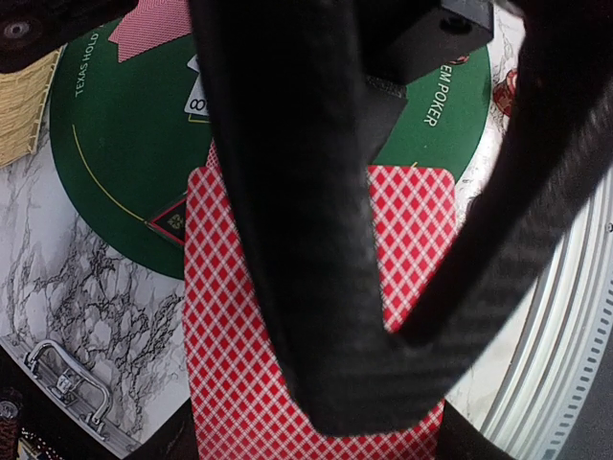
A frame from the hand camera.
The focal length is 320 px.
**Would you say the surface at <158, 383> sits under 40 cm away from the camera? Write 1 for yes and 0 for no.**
1

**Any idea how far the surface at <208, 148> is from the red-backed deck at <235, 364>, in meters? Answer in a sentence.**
The distance separating the surface at <208, 148> and the red-backed deck at <235, 364> is roughly 0.226 m.

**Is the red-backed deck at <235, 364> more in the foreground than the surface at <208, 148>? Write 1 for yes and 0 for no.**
1

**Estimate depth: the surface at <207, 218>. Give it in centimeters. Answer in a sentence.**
The camera is separated from the surface at <207, 218> by 6.8 cm.

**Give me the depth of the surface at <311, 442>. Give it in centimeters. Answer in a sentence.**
From where the picture was taken, the surface at <311, 442> is about 6.8 cm away.

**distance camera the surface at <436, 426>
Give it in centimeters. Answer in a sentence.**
The distance from the camera to the surface at <436, 426> is 7.0 cm.

